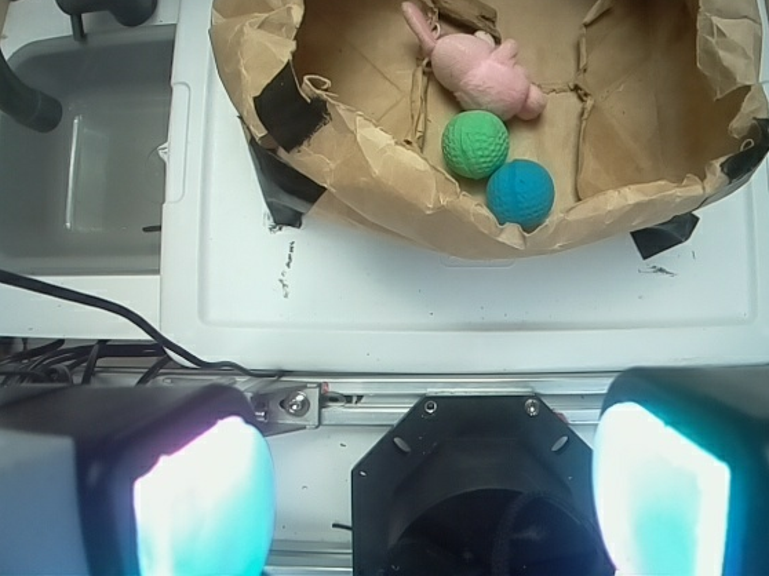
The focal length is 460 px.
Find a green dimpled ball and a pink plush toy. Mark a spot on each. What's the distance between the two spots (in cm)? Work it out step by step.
Green dimpled ball: pixel (476, 135), depth ≈ 26.6 cm
Pink plush toy: pixel (480, 69), depth ≈ 26.6 cm
Difference across the image ≈ 4.0 cm
Depth difference = 26.6 − 26.6 = 0.0 cm
Total distance = √(difference across the image² + depth difference²) = √(4.0² + 0.0²) = 4.0 cm
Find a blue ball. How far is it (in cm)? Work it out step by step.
Pixel: (518, 186)
Edges: (488, 185), (553, 201)
Apparent size = √((553 − 488)² + (201 − 185)²) = 67 px
Actual size ≈ 3.9 cm
Distance from the camera = focal length × actual size / apparent size = 460 × 3.9 / 67 = 26.8 cm
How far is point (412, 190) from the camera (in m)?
0.178
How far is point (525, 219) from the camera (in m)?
0.267
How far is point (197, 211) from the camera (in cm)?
29.8
